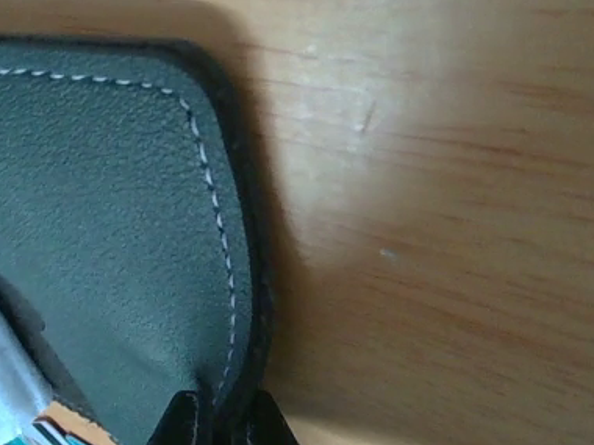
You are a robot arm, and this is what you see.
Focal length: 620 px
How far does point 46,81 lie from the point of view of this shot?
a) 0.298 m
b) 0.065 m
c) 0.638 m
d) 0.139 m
b) 0.065 m
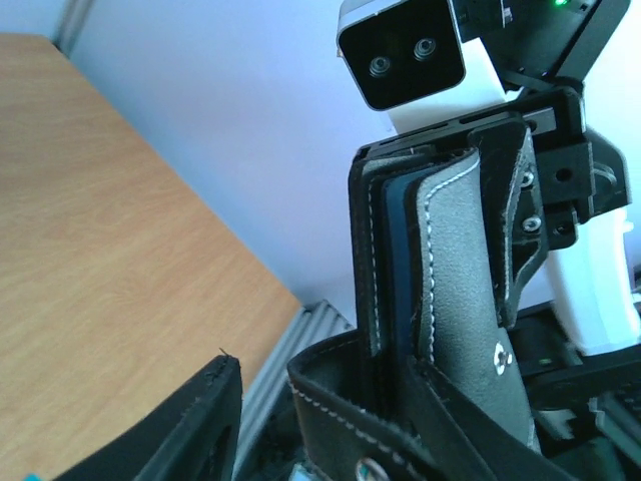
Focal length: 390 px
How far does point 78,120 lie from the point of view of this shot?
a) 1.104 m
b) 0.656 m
b) 0.656 m
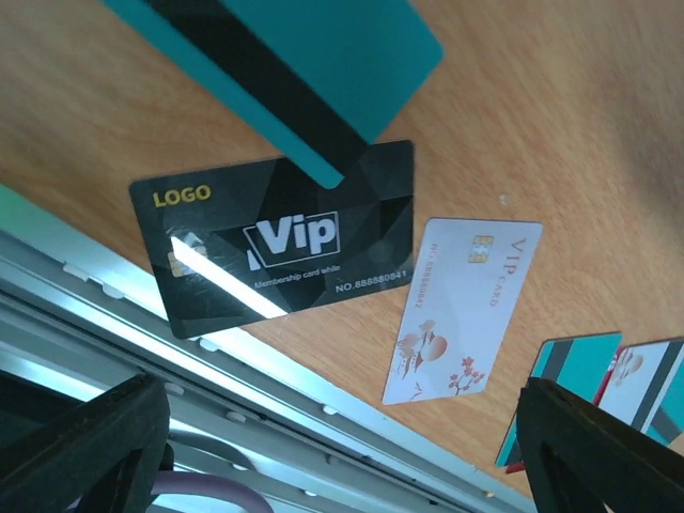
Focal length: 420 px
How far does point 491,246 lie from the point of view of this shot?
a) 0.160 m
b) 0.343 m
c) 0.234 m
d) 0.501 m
a) 0.160 m
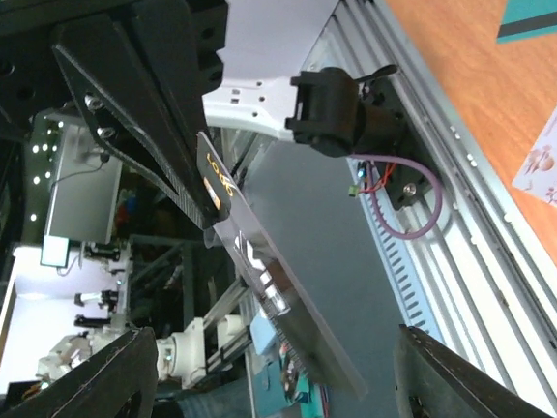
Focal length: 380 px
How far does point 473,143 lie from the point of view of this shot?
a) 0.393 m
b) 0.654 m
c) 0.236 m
a) 0.393 m
